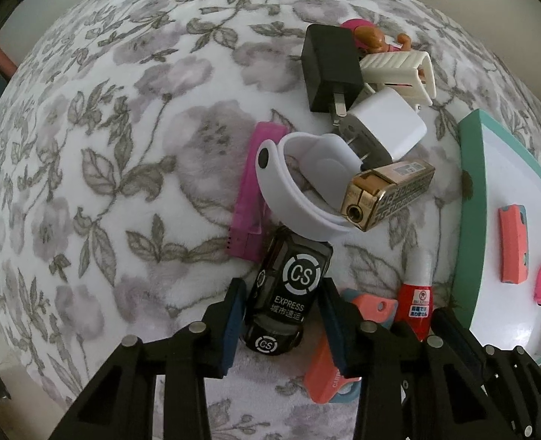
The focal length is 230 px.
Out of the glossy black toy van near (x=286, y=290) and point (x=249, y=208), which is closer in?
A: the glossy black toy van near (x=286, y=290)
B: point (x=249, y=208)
A

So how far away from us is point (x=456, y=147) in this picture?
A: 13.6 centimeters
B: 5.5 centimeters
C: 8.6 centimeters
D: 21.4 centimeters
A

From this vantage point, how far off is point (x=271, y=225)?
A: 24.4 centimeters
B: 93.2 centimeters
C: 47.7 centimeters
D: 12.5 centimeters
D

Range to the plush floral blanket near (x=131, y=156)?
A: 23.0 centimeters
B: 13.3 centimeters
B

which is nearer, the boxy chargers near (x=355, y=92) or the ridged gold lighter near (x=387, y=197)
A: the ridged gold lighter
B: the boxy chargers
A

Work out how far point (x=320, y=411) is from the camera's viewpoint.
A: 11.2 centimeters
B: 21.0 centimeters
A

